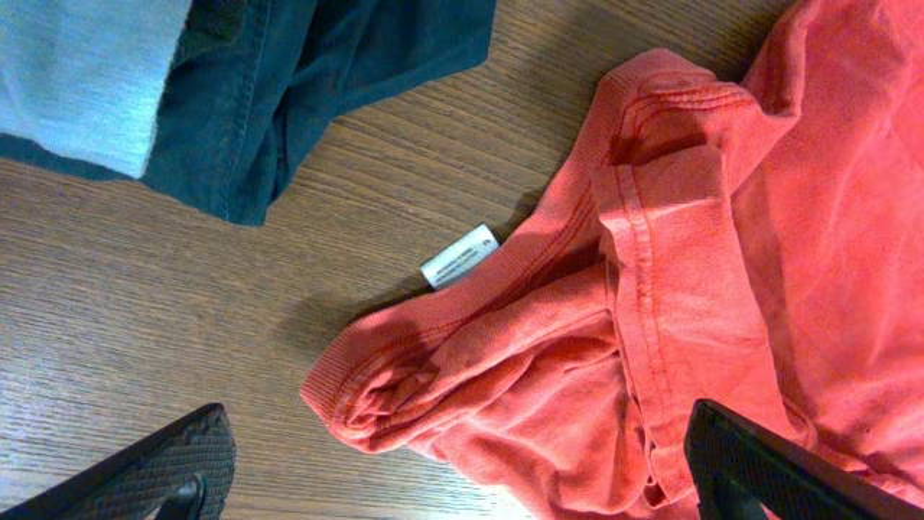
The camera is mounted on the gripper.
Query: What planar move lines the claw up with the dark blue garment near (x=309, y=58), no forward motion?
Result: left 0.047m and up 0.065m
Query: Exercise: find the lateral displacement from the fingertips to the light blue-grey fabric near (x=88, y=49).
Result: left 0.079m
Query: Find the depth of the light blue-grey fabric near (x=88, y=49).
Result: 0.098m
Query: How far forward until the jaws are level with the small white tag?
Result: 0.110m
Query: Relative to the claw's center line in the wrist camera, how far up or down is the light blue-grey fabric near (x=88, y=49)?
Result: up 0.069m
